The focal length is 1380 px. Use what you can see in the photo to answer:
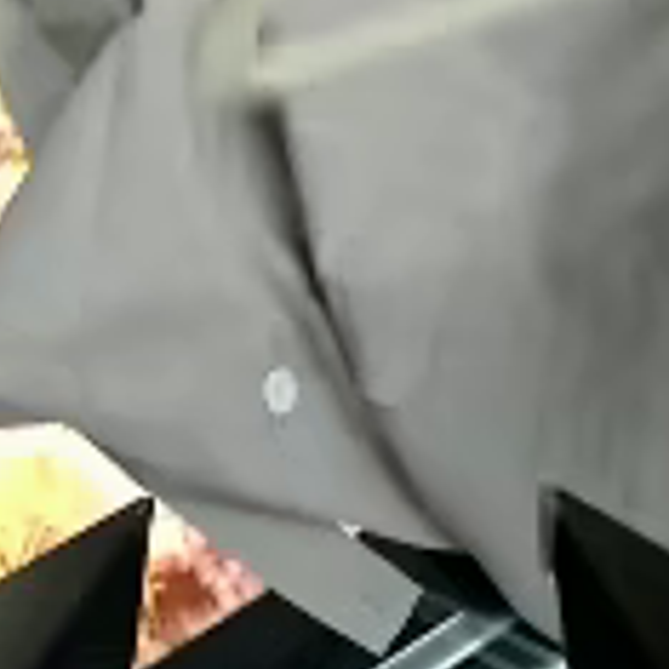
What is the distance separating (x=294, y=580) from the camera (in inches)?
14.13

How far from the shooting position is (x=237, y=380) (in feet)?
1.129

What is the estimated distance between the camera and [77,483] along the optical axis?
1.123 ft

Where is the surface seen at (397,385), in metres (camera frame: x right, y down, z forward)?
(0.016, 0.013, 0.359)

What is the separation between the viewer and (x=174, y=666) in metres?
0.350

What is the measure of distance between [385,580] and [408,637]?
0.018 meters

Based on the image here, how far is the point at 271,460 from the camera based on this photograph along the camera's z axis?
34.9 cm

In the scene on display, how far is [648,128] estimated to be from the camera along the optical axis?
0.385 meters

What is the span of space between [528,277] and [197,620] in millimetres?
127

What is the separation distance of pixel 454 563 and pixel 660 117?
137mm

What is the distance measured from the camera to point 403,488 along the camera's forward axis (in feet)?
1.204

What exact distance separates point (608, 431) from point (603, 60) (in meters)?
0.102

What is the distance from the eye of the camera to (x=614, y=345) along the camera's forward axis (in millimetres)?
384

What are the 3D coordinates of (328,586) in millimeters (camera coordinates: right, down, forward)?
(-2, 66, 362)

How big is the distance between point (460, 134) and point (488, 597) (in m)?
0.127

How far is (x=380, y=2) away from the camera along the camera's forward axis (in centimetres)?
35.3

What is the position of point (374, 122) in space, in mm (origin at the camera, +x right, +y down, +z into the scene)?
(10, -55, 354)

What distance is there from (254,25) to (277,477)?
11.4 centimetres
